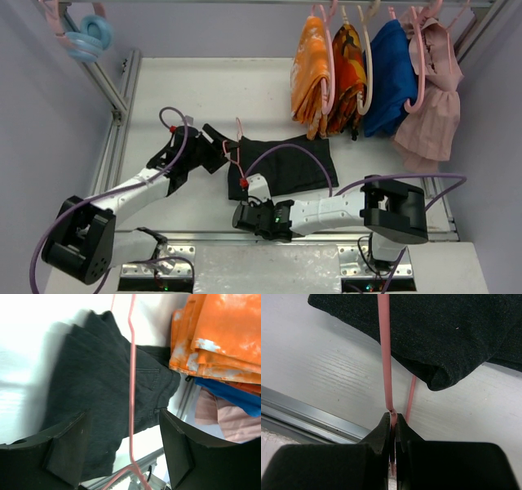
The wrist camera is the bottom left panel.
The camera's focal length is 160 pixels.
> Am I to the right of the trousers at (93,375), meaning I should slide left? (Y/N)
Y
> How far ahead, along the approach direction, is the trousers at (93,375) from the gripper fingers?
Roughly 0.056 m.
